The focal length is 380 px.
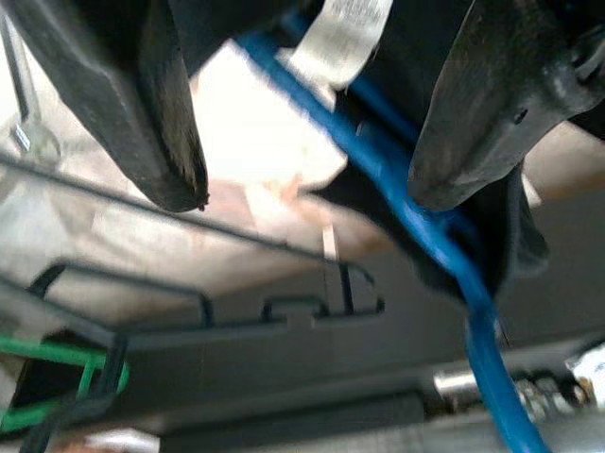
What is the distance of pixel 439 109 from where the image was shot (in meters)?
0.080

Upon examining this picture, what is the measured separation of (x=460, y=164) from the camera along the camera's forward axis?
0.076 metres

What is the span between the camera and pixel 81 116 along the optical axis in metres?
0.064

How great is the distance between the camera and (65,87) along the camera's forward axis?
0.065 m

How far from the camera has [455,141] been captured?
0.076 meters

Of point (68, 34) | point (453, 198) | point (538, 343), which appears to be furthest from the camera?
point (538, 343)

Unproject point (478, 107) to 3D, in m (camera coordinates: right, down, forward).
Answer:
(0.032, -0.023, 0.068)

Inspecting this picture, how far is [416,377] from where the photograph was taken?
854 mm

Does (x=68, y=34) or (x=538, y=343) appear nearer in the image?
(x=68, y=34)

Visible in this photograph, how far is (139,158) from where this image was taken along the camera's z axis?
6.8cm

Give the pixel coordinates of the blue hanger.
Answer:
(406, 226)

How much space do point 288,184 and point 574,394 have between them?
90.4cm

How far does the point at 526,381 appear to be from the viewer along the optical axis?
866mm

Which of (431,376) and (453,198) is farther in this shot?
(431,376)

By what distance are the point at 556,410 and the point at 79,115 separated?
1195mm

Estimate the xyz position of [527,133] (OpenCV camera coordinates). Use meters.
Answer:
(0.040, -0.017, 0.067)

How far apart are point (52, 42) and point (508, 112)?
7.8 centimetres

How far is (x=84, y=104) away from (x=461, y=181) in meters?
0.075
